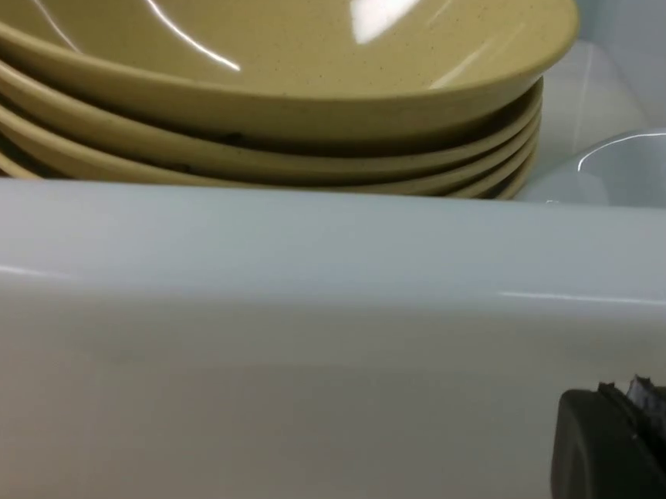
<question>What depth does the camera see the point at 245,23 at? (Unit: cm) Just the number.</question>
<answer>33.1</answer>
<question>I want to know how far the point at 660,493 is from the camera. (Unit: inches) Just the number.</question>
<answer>3.2</answer>
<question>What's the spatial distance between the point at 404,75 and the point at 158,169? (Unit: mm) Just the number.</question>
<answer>154</answer>
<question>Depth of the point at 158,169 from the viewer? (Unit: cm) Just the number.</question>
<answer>17.8</answer>
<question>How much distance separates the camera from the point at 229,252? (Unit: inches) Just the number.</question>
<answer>4.2</answer>
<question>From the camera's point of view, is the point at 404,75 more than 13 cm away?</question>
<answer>Yes.</answer>
